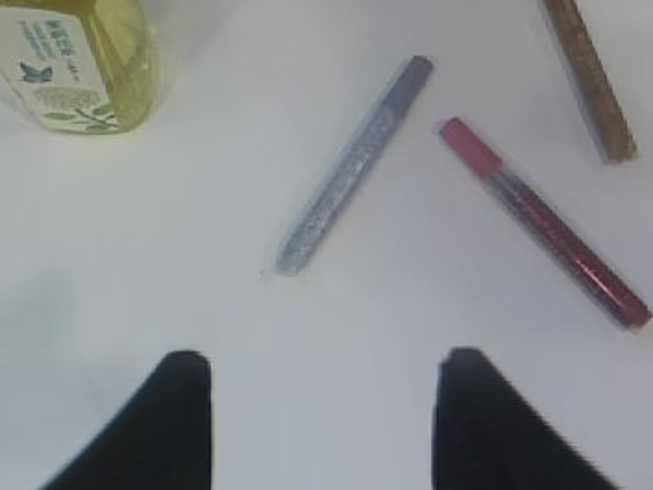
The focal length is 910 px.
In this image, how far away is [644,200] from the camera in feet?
1.464

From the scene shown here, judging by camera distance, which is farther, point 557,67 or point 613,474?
point 557,67

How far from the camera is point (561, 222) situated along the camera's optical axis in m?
0.433

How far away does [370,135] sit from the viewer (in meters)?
0.442

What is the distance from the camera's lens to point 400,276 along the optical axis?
0.433 metres

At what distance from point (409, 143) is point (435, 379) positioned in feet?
0.379

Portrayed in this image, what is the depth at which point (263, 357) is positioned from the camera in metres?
0.422

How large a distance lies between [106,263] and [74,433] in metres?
0.078

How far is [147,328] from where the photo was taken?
424 millimetres

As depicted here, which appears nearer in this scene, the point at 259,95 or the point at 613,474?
the point at 613,474

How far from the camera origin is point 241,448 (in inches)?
16.22

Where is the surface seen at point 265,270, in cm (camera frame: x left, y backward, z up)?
(2.9, -43.2, -1.2)

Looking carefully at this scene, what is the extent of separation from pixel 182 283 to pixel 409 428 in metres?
0.123

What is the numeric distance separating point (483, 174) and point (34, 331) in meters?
0.224

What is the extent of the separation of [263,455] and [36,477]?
0.326ft

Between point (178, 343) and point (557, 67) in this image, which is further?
point (557, 67)

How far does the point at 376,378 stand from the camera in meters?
0.421

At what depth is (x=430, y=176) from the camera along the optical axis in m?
0.446

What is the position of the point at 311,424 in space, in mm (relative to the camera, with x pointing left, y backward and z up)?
(7, -415, -80)

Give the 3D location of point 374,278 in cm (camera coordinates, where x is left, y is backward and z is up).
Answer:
(-2.3, -43.3, -1.6)

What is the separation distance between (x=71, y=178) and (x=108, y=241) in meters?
0.038
